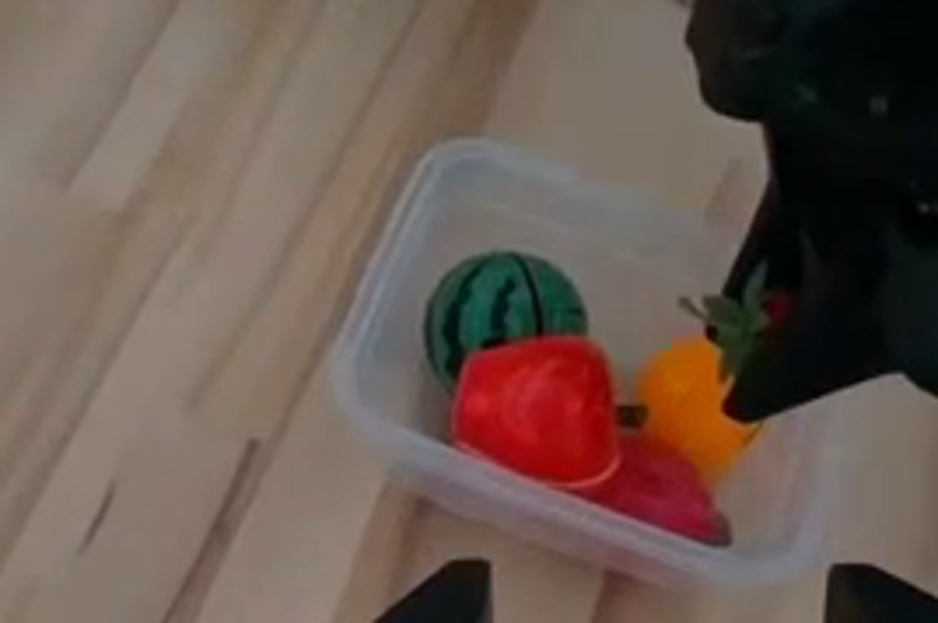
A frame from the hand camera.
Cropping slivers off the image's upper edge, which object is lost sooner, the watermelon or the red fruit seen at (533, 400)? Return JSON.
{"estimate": "the watermelon"}
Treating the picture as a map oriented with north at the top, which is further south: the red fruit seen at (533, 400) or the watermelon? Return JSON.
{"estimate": "the red fruit"}
